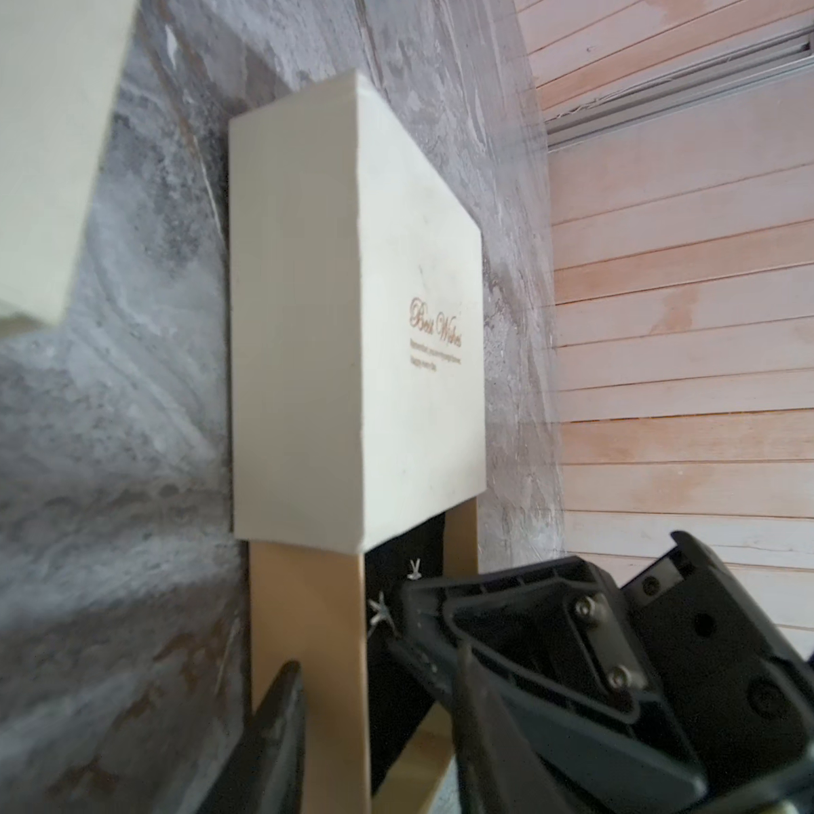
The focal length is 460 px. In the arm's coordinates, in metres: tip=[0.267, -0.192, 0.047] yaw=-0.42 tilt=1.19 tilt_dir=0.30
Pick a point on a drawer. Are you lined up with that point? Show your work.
Drawer: pixel (307, 635)
Where the gripper would land if lowered vertically: (264, 653)
Gap right in the picture ≈ -0.007 m (as if seen from straight overhead; perspective puts the point's pixel right of the landing spot)
Gap up in the picture ≈ 0.007 m
Picture right, in the arm's axes = (cos(yaw), sin(yaw)) = (cos(-0.42), sin(-0.42)) = (0.913, -0.408)
Picture up, in the arm's axes = (-sin(yaw), cos(yaw)) = (0.408, 0.913)
Move = gap right × picture right + gap up × picture up = -0.007 × (0.913, -0.408) + 0.007 × (0.408, 0.913) = (-0.004, 0.009) m
Goal = tip + move = (0.267, -0.192) + (-0.004, 0.009) = (0.263, -0.183) m
Length of the move = √((-0.004)² + 0.009²) = 0.010 m
Lined up (within 0.02 m)? 0.010 < 0.02, so yes
